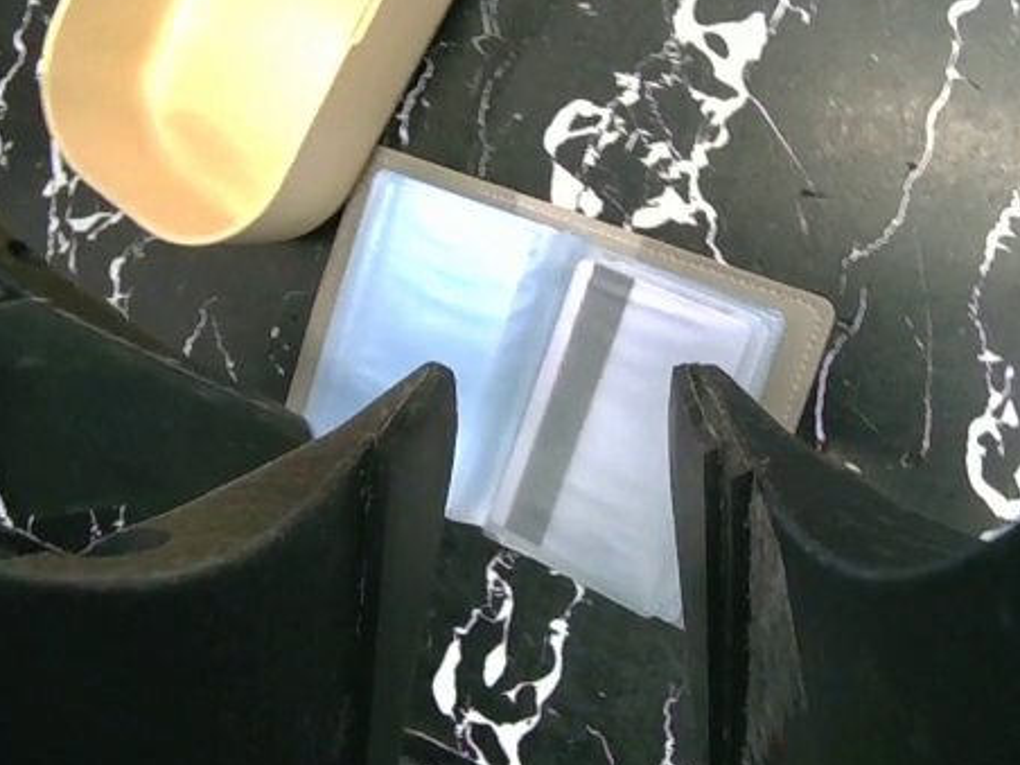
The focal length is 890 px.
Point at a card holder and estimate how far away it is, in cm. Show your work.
Location: (565, 317)
Opposite edges: (494, 538), (602, 227)
Size in pixels = √((602 - 494)² + (538 - 227)²) = 329 px
Real size ≈ 9.8 cm
Depth = focal length · real size / size in pixels = 890 · 9.8 / 329 = 26.5 cm
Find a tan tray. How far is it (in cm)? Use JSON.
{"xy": [229, 66], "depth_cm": 30.1}
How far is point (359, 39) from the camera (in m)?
0.24
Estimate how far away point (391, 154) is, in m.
0.28
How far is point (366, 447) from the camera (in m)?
0.10
